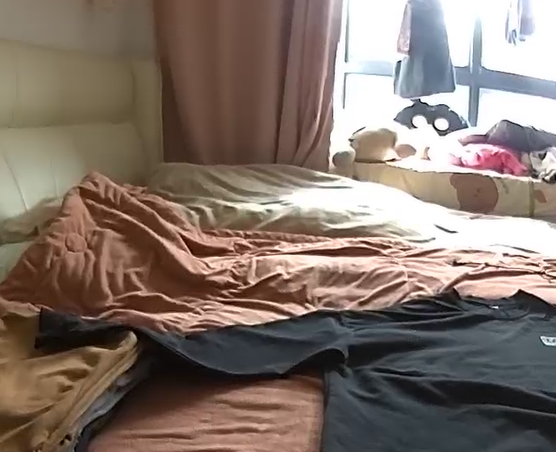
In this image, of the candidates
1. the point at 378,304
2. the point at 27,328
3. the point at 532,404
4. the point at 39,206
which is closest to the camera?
the point at 532,404

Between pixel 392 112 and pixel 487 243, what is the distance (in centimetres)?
112.8

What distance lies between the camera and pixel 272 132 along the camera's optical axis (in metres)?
1.860

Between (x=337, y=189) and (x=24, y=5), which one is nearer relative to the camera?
(x=24, y=5)

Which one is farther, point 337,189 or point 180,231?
point 337,189

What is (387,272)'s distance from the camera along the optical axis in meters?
1.037

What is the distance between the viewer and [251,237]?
1.302 m

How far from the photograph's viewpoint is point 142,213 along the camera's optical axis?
113.1 cm

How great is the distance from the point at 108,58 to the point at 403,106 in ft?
4.524

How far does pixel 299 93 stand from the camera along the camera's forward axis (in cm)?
181.6

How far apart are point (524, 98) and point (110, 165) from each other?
192.7 centimetres

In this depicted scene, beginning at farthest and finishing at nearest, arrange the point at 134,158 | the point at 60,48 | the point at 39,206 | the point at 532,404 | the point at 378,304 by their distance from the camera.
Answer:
the point at 134,158 > the point at 60,48 > the point at 39,206 > the point at 378,304 > the point at 532,404

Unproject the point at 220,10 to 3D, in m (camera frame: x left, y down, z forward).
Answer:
(0.232, -0.840, 1.794)

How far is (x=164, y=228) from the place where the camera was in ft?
3.663

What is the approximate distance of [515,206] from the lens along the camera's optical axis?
6.253ft

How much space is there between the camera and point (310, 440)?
0.479 meters

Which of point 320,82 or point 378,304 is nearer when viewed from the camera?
point 378,304

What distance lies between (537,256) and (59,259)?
1.184m

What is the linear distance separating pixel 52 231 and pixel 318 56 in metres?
1.208

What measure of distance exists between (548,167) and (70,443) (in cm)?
206.7

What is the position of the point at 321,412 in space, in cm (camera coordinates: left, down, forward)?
(-4.8, 21.1, 53.6)

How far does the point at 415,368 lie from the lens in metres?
0.636

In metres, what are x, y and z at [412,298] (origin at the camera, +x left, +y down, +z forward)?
(-0.260, 0.136, 0.933)
